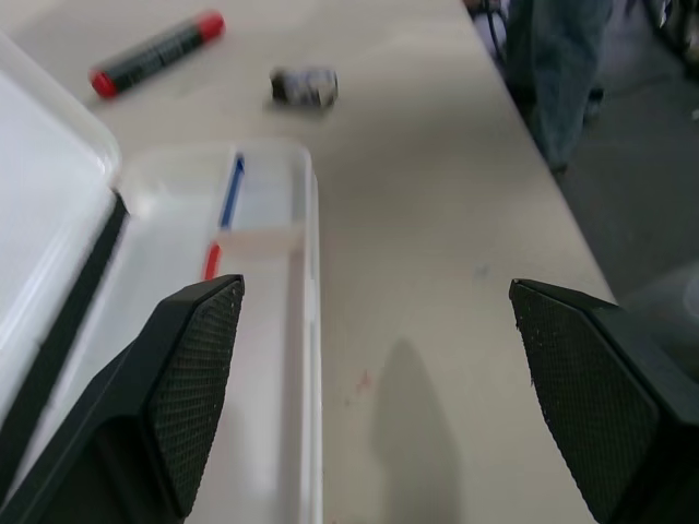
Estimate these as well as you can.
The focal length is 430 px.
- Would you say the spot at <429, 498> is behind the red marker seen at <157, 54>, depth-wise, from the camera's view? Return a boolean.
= False
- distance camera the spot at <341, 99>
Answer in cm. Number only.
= 29.6
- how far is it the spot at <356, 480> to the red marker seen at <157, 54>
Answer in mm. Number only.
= 336
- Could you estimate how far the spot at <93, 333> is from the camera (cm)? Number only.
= 16.9
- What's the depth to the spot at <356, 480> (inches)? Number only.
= 5.3
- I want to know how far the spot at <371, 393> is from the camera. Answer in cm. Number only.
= 15.4
